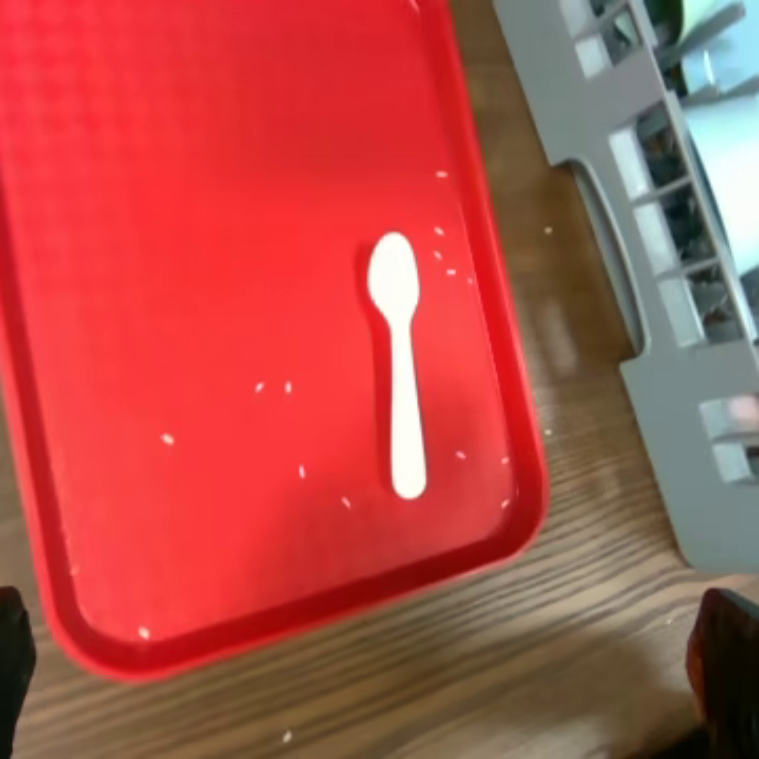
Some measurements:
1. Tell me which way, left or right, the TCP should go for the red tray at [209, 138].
left
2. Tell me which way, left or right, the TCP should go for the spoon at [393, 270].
right
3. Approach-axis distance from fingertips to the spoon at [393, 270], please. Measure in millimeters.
333 mm from the fingertips.
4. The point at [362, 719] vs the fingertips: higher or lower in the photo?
The point at [362, 719] is lower in the photo.
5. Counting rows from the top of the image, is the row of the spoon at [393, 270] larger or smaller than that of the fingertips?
The row number is smaller for the spoon at [393, 270].
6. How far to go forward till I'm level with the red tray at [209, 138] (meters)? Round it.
That'd be 0.34 m.
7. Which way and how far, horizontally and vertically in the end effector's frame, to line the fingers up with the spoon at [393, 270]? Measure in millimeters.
The gripper should go 15 mm to the right and 51 mm down.
